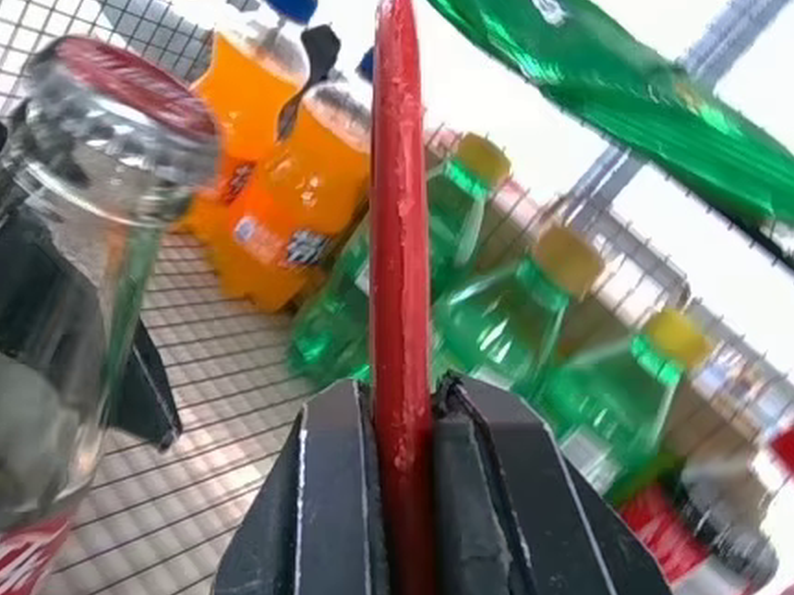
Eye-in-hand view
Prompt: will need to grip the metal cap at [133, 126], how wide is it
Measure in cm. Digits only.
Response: 3.3

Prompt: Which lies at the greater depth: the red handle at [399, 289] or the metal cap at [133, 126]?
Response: metal cap

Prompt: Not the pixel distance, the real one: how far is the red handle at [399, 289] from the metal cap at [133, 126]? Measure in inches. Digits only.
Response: 2.5

